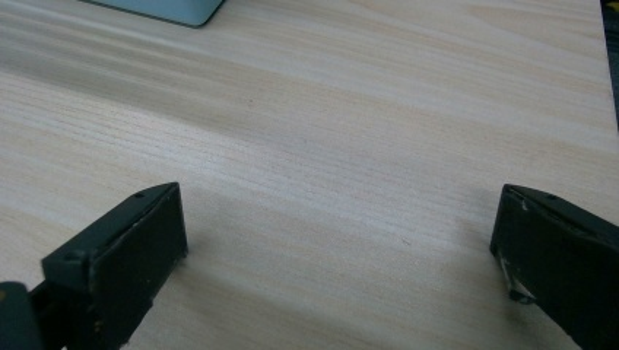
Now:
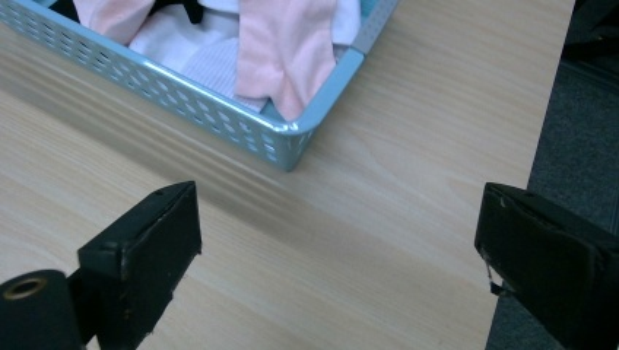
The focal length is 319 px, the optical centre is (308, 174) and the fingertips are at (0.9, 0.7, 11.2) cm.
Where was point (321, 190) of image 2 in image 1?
[260, 44]
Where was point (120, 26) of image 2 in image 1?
out of view
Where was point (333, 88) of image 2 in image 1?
out of view
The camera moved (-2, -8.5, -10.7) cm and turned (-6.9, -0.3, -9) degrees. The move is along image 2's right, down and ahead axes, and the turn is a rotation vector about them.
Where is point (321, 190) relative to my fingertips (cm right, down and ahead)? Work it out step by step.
Match in image 1: (260, 44)
Lens distortion: small
With the camera's turn undone = (260, 44) rotated by (6.9, 0.3, 9) degrees = (284, -9)
Disparity in y = -9 - 190 = -199 px
Pixels from centre = -9 - 174 = -183 px
Depth = (focal length · move down - pixels from centre · move ahead) / disparity = (319 · (-8.5) - (-183) · (-10.7)) / (-199) = (-2711.5 - 1958.1) / (-199) = -4669.6 / (-199) = 23.5 cm
Right of the camera = (x - centre x) · depth / focal length = (321 - 308) · 23.5 / 319 = 1.0 cm
Down from the camera = (y - centre y) · depth / focal length = (190 - 174) · 23.5 / 319 = 1.2 cm
From the fingertips = (right, down, depth) - fingertips = (1.0, 1.2, 23.5) - (0.9, 0.7, 11.2) = (0.1, 0.5, 12.3) cm
Between the fingers? no
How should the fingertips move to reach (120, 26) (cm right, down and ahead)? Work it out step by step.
Match in image 1: out of view, so can't triangulate
Estimated depth ≈ 23.5 cm
Right of the camera ≈ -14.1 cm
Down from the camera ≈ -11.0 cm
From the fingertips = (right, down, depth) - fingertips = (-14.1, -11.0, 23.5) - (0.9, 0.7, 11.2) = (-15.0, -11.7, 12.3) cm
Between the fingers? no
